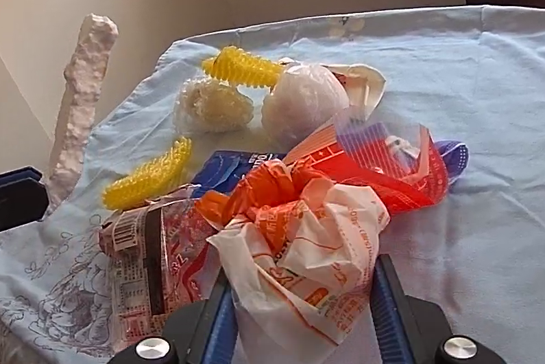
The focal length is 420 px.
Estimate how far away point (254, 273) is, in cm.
10.8
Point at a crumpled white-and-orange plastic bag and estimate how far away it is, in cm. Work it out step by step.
Position in the image: (304, 257)
Opposite edges: (234, 290), (378, 244)
Size in pixels = sqrt((378 - 234)^2 + (290 - 244)^2) = 151 px
Real size ≈ 4.1 cm
Distance from the camera = focal length * real size / size in pixels = 420 * 4.1 / 151 = 11.4 cm
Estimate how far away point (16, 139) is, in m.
0.64
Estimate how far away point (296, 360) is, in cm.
11.0
